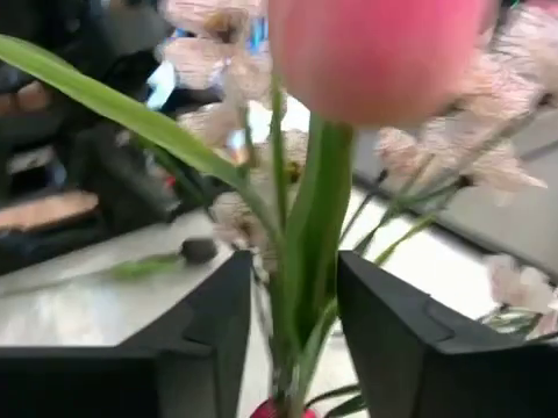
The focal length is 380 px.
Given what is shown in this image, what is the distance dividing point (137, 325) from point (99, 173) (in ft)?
0.721

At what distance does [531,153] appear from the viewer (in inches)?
103.39

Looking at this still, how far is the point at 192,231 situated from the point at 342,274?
1.532ft

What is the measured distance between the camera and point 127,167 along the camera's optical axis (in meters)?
0.257

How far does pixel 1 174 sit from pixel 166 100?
0.135 m

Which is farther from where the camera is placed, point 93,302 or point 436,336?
point 93,302

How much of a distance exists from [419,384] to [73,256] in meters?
0.528

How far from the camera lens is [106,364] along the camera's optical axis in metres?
0.033

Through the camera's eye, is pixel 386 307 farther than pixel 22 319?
No

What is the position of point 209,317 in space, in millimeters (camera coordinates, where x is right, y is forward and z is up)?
(-12, 67, -19)

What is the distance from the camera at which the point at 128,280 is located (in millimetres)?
464

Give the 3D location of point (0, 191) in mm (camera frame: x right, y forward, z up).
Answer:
(-171, 226, 11)

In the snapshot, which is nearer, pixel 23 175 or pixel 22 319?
pixel 23 175

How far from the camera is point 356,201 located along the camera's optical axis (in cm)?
60.8

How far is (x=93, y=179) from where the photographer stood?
0.254 meters

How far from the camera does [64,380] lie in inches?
1.31

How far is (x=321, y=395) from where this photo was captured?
0.339 metres

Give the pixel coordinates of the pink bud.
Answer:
[376, 52]
